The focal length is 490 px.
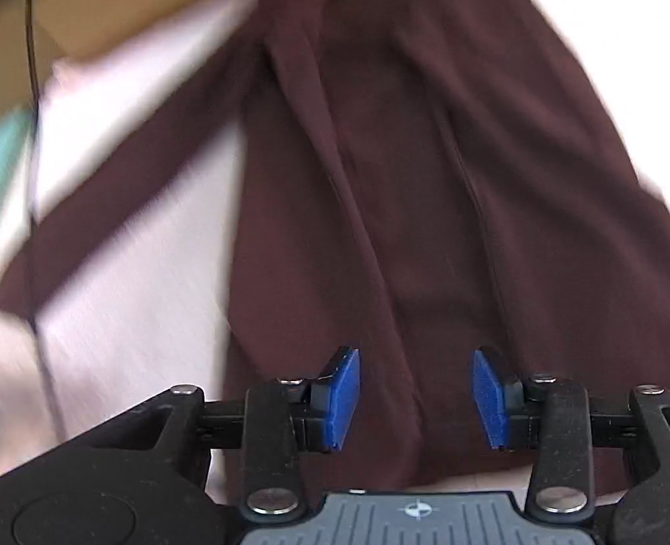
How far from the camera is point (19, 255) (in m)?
0.403

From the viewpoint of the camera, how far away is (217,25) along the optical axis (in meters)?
0.468

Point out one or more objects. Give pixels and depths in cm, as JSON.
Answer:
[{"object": "hooded garment", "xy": [425, 157], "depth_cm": 27.0}]

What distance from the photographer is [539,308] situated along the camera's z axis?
195mm

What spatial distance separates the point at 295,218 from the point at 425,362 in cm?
11.8

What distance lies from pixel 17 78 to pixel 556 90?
0.638m

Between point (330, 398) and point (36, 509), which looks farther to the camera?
point (330, 398)

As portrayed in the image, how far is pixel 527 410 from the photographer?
0.089 metres

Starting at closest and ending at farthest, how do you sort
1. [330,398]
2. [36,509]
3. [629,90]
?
1. [36,509]
2. [330,398]
3. [629,90]

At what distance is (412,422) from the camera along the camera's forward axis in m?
0.205

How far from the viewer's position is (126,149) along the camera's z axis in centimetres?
40.6

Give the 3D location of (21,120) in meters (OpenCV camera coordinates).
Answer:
(-0.452, -0.203, 0.565)

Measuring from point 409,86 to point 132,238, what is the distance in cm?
22.8

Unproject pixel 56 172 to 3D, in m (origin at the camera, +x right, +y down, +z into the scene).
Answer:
(-0.303, -0.101, 0.457)

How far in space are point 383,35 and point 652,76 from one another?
19.7 cm

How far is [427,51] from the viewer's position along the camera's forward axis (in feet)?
0.973

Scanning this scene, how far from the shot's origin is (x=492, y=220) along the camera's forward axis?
0.224 meters

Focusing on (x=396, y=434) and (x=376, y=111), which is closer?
(x=396, y=434)
